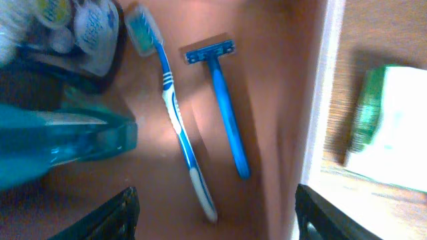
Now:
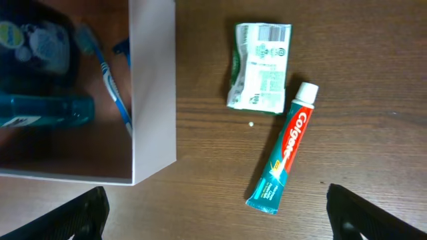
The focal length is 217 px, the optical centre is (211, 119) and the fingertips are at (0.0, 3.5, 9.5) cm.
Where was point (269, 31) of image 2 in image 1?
out of view
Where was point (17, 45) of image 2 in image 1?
[59, 23]
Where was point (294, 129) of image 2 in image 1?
out of view
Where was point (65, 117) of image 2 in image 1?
[104, 150]
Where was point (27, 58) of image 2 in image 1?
[67, 47]
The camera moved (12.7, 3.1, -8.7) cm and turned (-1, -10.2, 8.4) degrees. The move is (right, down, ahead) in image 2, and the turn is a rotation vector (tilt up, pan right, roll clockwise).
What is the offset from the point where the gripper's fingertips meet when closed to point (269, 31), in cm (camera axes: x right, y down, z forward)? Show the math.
In image 1: out of view, so can't triangulate
Depth ≈ 21.0 cm
Right of the camera = (x − centre x) × depth ÷ focal length = (269 − 211) × 21.0 ÷ 217 = 5.6 cm
Down from the camera = (y − centre y) × depth ÷ focal length = (31 − 119) × 21.0 ÷ 217 = -8.5 cm
Offset = (right, down, depth) − fingertips = (5.6, -8.5, 21.0) − (0.0, 3.5, 9.5) = (5.6, -12.0, 11.5) cm
Between the fingers? no
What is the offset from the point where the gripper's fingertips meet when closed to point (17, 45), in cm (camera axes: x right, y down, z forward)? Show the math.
In image 1: (59, 23)
Lens distortion: small
With the camera's turn undone = (59, 23) rotated by (1, 10.2, -8.4) degrees = (99, 47)
Disparity in x = 99 − 17 = 82 px
Pixels from centre = 99 − 211 = -112 px
Depth = (focal length × move right − pixels from centre × move ahead) ÷ disparity = (217 × 12.7 − (-112) × (-8.7)) ÷ 82 = (2755.9 − 974.4) ÷ 82 = 1781.5 ÷ 82 = 21.7 cm
Right of the camera ≈ -19.6 cm
Down from the camera ≈ -7.5 cm
Offset = (right, down, depth) − fingertips = (-19.6, -7.5, 21.7) − (0.0, 3.5, 9.5) = (-19.6, -11.0, 12.2) cm
Between the fingers? no
